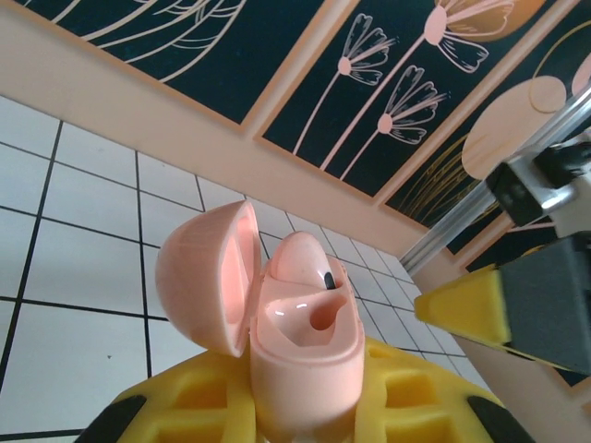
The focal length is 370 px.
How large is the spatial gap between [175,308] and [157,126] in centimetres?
52.6

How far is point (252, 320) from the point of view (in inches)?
2.65

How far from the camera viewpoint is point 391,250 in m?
0.956

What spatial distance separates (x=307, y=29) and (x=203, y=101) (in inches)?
7.05

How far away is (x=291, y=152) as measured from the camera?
642 mm

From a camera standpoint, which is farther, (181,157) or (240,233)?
(181,157)

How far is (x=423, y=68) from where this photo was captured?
62.0cm

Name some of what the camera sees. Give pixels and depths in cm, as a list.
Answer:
- open charging case (301, 332): 7.2 cm

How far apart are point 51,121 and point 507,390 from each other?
935 millimetres

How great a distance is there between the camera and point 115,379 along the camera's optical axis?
281 mm

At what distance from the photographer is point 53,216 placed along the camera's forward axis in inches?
14.08

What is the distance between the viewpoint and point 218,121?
560mm

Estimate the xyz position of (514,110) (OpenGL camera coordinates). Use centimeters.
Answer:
(46.5, 23.8, -76.1)

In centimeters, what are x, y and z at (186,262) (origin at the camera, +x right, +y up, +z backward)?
(-1.9, -0.7, -6.4)

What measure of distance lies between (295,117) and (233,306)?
0.566 m

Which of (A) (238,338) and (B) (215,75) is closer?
(A) (238,338)

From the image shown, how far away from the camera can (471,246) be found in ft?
2.952

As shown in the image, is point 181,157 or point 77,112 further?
point 181,157
